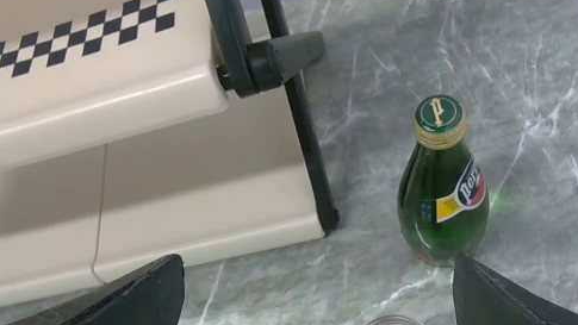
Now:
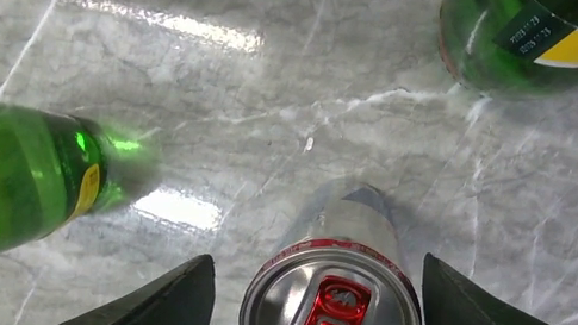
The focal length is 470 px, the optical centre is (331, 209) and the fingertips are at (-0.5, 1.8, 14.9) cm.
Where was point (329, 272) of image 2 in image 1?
out of view
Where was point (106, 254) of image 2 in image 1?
out of view
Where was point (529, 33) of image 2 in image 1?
[427, 212]
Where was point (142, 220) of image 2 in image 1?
out of view
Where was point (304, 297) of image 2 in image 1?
out of view
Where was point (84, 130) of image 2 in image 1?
out of view
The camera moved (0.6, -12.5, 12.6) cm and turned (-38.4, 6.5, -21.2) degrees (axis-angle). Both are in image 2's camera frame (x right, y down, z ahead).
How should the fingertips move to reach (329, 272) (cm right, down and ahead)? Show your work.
Same point in image 1: out of view, so can't triangulate
Estimated depth ≈ 12.8 cm
Right of the camera = (x − centre x) × depth ÷ focal length = (329 − 331) × 12.8 ÷ 470 = -0.1 cm
Down from the camera = (y − centre y) × depth ÷ focal length = (272 − 209) × 12.8 ÷ 470 = 1.7 cm
Offset = (right, down, depth) − fingertips = (-0.1, 1.7, 12.8) − (-0.5, 1.8, 14.9) = (0.4, -0.1, -2.1) cm
Would closing now pinch that exact spot? maybe
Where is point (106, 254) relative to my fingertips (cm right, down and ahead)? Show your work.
Same point in image 1: out of view, so can't triangulate
Estimated depth ≈ 27.5 cm
Right of the camera ≈ -13.3 cm
Down from the camera ≈ 2.7 cm
Offset = (right, down, depth) − fingertips = (-13.3, 2.7, 27.5) − (-0.5, 1.8, 14.9) = (-12.8, 0.9, 12.6) cm
Would closing now pinch that exact spot? no
